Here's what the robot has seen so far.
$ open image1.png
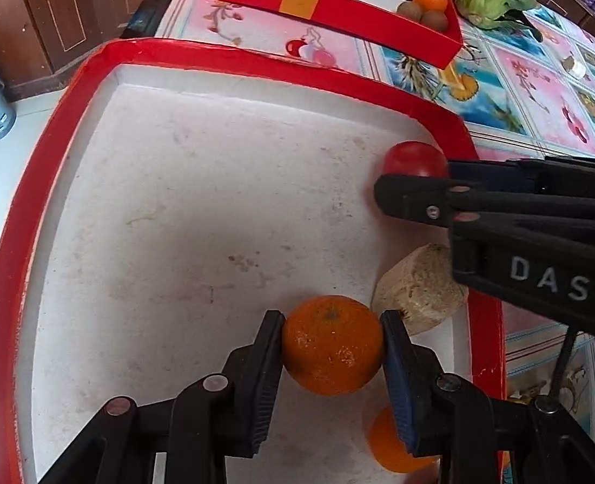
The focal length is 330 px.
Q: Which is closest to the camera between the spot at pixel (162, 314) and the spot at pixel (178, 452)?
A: the spot at pixel (178, 452)
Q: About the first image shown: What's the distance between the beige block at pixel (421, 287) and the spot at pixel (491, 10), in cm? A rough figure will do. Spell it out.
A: thirty-two centimetres
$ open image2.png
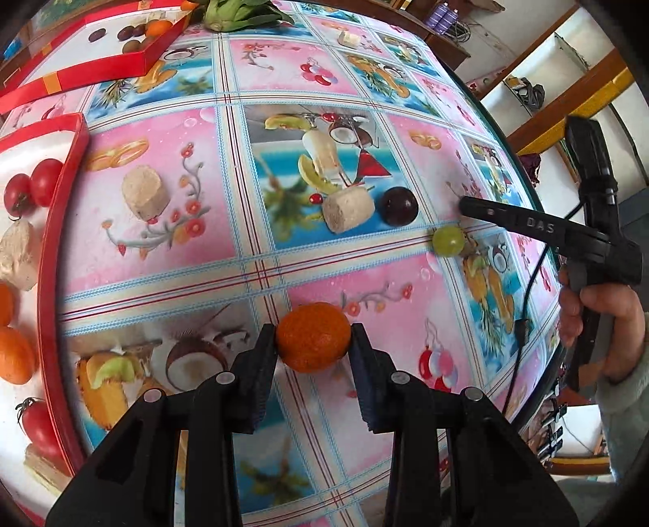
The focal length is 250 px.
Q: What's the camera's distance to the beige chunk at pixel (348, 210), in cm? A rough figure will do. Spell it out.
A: fourteen centimetres
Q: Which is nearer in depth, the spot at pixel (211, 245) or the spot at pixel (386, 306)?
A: the spot at pixel (211, 245)
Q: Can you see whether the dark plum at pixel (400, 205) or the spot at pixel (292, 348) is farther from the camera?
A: the dark plum at pixel (400, 205)
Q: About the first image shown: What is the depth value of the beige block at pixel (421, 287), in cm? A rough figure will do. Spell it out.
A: twelve centimetres
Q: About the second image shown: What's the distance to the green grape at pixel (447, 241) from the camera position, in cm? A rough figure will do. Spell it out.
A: seventeen centimetres
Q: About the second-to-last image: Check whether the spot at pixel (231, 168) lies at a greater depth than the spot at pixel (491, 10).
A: no
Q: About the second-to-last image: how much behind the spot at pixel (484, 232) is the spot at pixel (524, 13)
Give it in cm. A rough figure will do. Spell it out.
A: twenty-seven centimetres
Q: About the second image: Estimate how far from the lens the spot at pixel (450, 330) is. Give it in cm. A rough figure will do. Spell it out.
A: seventeen centimetres
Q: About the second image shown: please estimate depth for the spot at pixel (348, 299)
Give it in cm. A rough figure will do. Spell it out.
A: fifteen centimetres
